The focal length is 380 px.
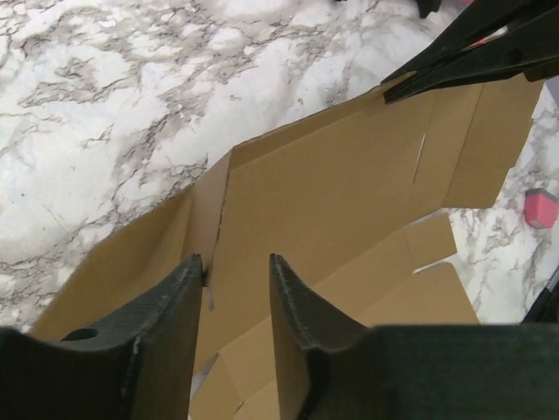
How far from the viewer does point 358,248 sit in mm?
398

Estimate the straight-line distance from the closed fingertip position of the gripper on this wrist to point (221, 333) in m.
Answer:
0.197

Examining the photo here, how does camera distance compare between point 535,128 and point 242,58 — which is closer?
point 242,58

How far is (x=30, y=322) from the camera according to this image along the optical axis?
27.8 centimetres

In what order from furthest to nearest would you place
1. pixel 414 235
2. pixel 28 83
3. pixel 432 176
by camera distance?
pixel 414 235
pixel 432 176
pixel 28 83

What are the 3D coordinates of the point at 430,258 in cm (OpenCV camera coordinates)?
(18.3, 5.9, 47.4)

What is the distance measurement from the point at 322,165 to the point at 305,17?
26.6 cm

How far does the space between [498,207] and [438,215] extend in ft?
0.466

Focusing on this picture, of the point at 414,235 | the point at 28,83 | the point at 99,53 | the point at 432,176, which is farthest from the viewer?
the point at 414,235

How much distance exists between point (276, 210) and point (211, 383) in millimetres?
168

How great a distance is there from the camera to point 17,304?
277 millimetres

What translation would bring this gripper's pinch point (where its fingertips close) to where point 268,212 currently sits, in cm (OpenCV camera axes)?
(0.9, -1.9, 11.9)

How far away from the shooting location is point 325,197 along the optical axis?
0.301 metres

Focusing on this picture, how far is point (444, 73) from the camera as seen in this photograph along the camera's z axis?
0.219m

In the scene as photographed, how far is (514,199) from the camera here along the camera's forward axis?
582 millimetres

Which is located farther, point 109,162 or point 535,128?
point 535,128

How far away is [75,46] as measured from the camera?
0.327 meters

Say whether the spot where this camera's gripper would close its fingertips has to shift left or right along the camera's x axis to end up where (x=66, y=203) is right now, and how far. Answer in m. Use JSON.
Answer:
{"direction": "left", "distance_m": 0.160}

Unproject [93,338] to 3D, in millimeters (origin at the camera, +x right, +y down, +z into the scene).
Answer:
(-35, 24, 67)

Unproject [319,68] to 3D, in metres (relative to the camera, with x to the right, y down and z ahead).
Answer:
(0.046, -0.166, 0.450)

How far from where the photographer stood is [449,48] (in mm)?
212

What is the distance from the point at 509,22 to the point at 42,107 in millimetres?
333

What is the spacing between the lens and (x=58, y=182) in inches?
11.93

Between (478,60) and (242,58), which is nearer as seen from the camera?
(478,60)

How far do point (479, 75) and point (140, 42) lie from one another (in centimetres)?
29.2

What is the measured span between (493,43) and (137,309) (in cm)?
20.5

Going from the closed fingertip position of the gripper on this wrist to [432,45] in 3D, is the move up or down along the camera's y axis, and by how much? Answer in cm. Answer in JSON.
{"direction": "up", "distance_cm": 11.3}
